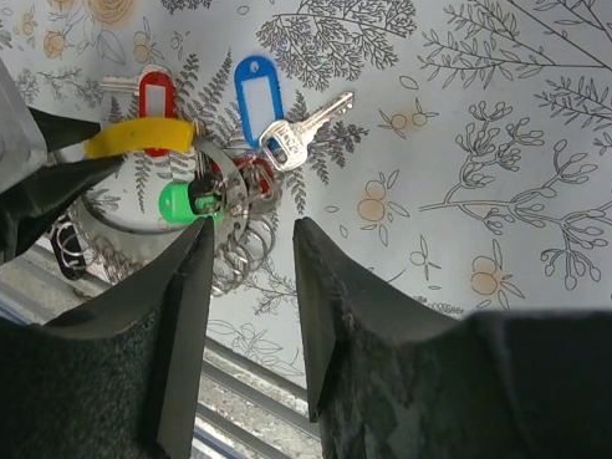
In a mirror-image copy of this picture, where would the blue tag at x=256, y=82 be relative to the yellow tag at x=146, y=132: right or left? Format: JSON
Answer: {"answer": "left"}
Imagine looking back at the camera from the far side of the scene. Would the blue tag at x=256, y=82 be on your right or left compared to the red-tagged key at x=157, y=91? Format: JSON
Answer: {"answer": "left"}
Which direction, left or right, would the yellow tag at x=146, y=132 travel in this view if relocated farther from the gripper on the same side? Format: JSON
Answer: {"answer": "left"}
